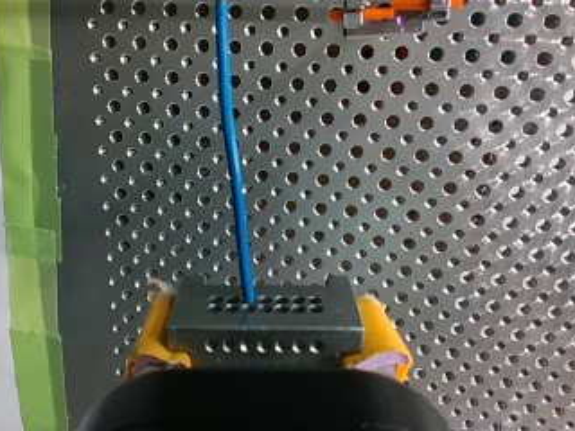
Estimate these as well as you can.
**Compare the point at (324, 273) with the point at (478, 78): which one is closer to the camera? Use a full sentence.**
When the point at (324, 273) and the point at (478, 78) are compared by distance to the camera, the closer is the point at (478, 78).

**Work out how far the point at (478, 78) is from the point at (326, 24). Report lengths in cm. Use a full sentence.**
The distance from the point at (478, 78) to the point at (326, 24) is 9.5 cm.

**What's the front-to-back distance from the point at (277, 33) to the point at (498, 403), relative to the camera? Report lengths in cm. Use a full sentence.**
The depth of the point at (498, 403) exceeds that of the point at (277, 33) by 7.4 cm.

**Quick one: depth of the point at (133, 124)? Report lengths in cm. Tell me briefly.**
The camera depth at the point at (133, 124) is 35.7 cm.

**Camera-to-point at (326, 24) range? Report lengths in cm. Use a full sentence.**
From the viewpoint of this photo, the point at (326, 24) is 32.6 cm away.

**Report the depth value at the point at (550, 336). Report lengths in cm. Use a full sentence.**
From the lens, the point at (550, 336) is about 38.2 cm away.

